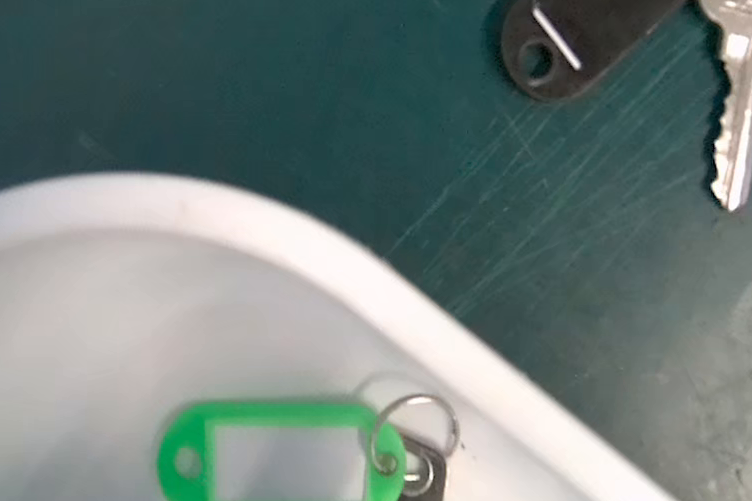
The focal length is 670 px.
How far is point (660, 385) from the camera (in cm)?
13.0
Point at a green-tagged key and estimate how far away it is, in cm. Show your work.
Pixel: (271, 463)
Edges: (157, 461), (403, 466)
Size in pixels = sqrt((403 - 157)**2 + (466 - 461)**2) = 246 px
Physical size ~ 4.5 cm
Depth = focal length * physical size / size in pixels = 670 * 4.5 / 246 = 12.3 cm
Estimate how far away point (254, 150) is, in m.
0.14
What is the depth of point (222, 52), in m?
0.14
